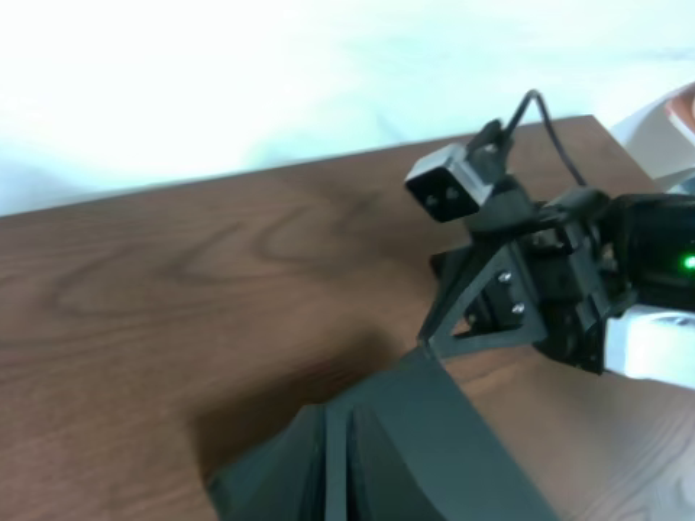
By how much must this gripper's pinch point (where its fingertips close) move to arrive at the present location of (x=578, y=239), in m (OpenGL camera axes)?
(0.138, 0.046, -0.182)

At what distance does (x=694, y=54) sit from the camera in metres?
0.987

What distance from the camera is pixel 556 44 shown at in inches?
27.26

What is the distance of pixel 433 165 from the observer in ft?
0.968

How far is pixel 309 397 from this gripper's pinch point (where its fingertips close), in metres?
0.364

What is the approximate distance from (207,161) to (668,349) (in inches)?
18.39

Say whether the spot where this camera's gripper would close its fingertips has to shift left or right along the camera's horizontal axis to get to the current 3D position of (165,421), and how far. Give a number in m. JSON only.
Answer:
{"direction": "left", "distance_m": 0.149}

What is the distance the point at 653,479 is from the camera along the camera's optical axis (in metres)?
0.536

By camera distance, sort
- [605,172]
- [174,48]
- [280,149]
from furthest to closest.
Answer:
[605,172] > [280,149] > [174,48]

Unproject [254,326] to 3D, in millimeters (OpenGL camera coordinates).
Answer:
(-93, -65, -464)

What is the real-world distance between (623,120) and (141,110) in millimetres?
1069

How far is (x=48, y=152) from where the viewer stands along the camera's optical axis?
0.418m

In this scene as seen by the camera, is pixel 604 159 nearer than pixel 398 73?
No

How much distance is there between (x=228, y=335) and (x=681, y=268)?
0.363 metres

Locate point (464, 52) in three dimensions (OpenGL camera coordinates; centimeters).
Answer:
(14.8, 26.5, -60.3)

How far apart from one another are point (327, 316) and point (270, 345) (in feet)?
0.237

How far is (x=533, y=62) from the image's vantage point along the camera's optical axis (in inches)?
27.55

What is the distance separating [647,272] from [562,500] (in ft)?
0.972

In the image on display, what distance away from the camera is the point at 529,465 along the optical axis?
49.0 cm

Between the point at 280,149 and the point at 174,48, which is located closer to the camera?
the point at 174,48

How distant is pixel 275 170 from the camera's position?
0.585 m

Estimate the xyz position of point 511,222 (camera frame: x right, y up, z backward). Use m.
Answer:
(0.104, 0.024, -0.300)

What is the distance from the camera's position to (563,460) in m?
0.508

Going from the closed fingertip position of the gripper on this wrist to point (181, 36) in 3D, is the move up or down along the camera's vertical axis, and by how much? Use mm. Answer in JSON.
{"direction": "up", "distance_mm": 224}

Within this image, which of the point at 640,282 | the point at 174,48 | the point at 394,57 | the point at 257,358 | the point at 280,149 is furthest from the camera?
the point at 280,149

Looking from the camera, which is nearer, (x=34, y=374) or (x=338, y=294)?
(x=34, y=374)

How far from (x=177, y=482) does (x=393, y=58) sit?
485 mm
